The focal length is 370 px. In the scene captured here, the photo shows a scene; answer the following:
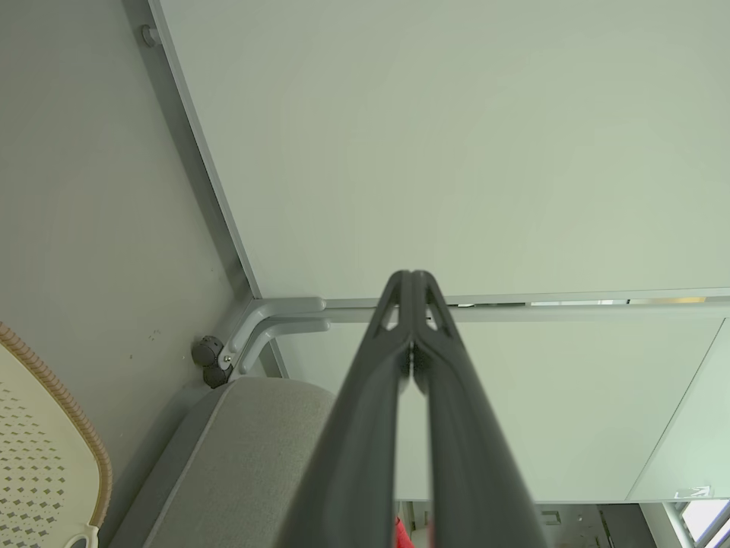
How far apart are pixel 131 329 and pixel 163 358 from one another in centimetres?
9.6

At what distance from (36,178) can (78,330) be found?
0.711 feet

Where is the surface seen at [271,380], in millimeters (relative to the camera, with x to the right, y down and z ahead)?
(-181, 209, 762)

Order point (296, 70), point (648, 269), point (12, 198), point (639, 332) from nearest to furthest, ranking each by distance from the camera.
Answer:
point (12, 198) → point (296, 70) → point (648, 269) → point (639, 332)

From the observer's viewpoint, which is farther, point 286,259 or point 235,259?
point 235,259

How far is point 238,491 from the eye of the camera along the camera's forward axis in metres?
0.57

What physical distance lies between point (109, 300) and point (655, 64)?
3.143ft

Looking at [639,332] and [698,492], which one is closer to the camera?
[639,332]

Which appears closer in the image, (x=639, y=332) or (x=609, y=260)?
(x=609, y=260)

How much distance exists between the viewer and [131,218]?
66.5cm

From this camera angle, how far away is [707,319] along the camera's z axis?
0.81 meters

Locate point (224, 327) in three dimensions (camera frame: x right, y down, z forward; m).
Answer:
(-0.334, 0.128, 0.934)

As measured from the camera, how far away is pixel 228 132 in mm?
721

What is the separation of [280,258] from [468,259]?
430 millimetres

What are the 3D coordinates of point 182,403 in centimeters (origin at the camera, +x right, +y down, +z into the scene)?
(-36.1, 25.9, 77.9)

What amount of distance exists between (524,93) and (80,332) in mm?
790

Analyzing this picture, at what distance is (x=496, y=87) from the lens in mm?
603

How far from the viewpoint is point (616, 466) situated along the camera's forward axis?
47.12 inches

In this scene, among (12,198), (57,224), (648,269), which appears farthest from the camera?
(648,269)

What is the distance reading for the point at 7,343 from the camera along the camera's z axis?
335mm

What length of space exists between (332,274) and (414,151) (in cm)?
34.8

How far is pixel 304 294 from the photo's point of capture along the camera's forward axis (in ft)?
3.07

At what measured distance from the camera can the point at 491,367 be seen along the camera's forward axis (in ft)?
3.27
